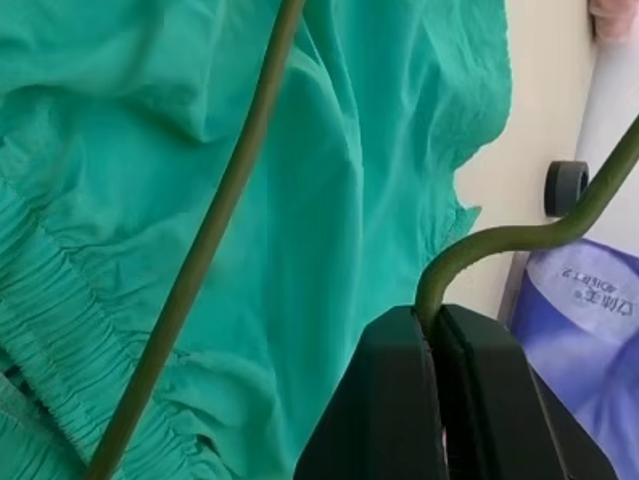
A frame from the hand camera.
How far does the spot at pixel (631, 263) sit from the spot at pixel (89, 403)? Answer in millimetres. Number only. -> 522
Depth reading at the spot at pixel (520, 414)? Answer in millimetres. Number only. -> 67
Guess how far the spot at pixel (353, 78) is from the lens. Answer in millimetres. Number only. -> 272
From where the camera stands, is the spot at pixel (554, 364) or the spot at pixel (65, 166) closer? -> spot at pixel (65, 166)
the camera and the spot at pixel (89, 403) less than 100 mm apart? -> Nope
